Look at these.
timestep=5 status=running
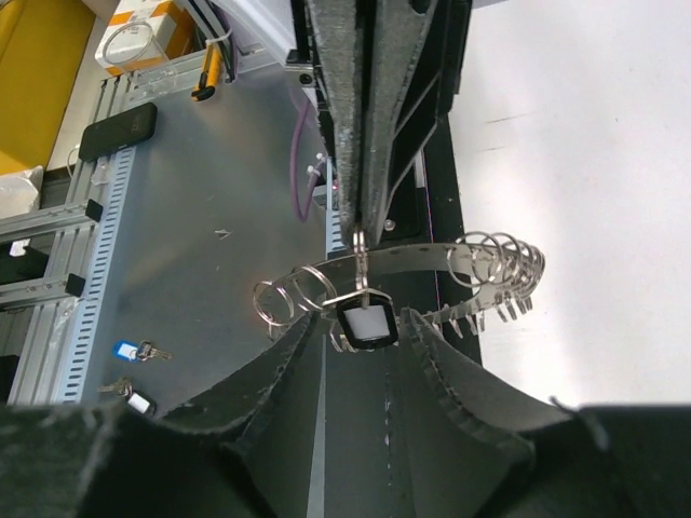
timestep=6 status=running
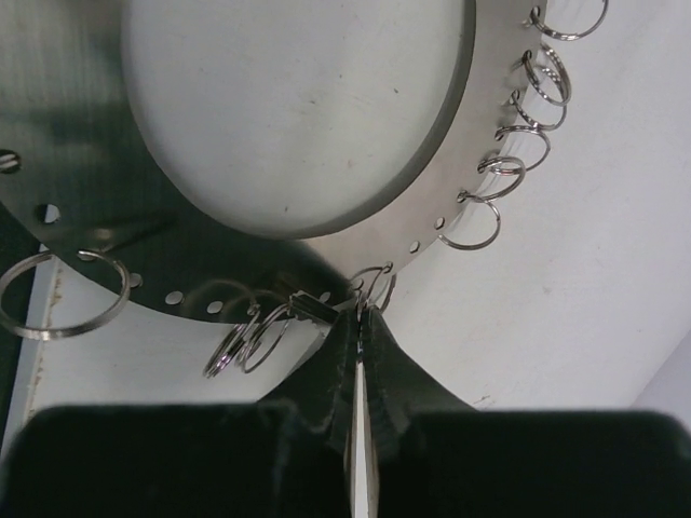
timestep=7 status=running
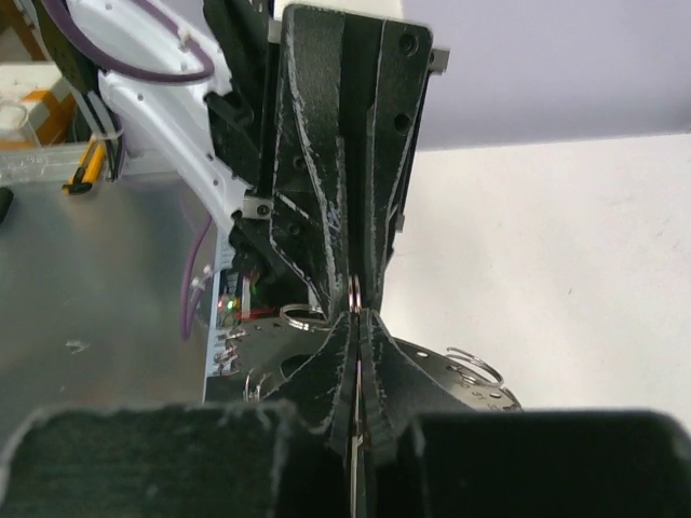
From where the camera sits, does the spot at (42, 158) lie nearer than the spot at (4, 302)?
no
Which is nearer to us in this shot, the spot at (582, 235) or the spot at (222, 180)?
spot at (222, 180)
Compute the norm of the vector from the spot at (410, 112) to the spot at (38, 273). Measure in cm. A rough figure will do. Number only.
59
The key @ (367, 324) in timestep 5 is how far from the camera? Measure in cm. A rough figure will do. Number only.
17
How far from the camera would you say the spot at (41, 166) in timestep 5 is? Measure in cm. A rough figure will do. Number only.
207
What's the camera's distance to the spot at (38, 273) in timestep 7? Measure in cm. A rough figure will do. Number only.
60
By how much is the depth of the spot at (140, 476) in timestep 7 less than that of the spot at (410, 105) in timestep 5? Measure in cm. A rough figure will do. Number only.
15
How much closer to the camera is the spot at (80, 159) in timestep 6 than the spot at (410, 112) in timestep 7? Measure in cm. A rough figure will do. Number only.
11
